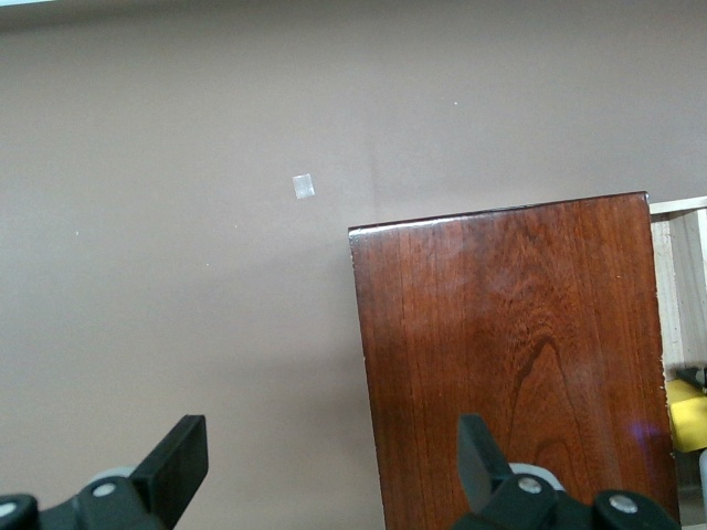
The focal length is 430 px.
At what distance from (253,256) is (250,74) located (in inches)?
9.54

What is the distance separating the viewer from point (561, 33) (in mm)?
559

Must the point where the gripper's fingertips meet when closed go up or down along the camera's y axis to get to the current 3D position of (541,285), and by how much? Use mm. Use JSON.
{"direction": "up", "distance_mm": 49}

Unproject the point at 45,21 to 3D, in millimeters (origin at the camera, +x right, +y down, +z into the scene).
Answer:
(-414, -331, 567)

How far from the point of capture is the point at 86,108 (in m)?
0.570

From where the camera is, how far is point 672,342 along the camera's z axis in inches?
17.55

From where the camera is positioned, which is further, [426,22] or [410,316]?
[426,22]

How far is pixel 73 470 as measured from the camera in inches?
23.16

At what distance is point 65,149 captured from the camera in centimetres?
57.3

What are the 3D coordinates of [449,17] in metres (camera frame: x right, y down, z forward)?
(0.121, -0.334, 0.560)

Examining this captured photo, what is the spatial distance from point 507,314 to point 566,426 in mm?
112

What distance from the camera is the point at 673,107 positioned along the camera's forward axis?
56.1cm

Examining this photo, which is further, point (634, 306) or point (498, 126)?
point (498, 126)

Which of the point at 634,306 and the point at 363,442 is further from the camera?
the point at 363,442

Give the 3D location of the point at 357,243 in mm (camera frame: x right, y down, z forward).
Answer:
(0, -22, 365)

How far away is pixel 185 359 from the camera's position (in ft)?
1.907

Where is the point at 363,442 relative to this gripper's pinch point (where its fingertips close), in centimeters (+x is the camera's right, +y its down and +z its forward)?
(2.0, 17.3, 41.7)

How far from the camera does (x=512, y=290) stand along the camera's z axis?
364 millimetres

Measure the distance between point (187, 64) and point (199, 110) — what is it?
6.4 centimetres

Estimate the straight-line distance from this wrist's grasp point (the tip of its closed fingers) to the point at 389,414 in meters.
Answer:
0.218

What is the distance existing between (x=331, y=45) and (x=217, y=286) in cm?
35.5

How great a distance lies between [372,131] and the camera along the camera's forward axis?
567mm

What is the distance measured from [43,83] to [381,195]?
1.569 ft

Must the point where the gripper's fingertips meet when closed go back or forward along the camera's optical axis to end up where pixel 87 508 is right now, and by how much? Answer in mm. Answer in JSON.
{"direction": "back", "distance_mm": 64}

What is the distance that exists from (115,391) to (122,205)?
0.254 m
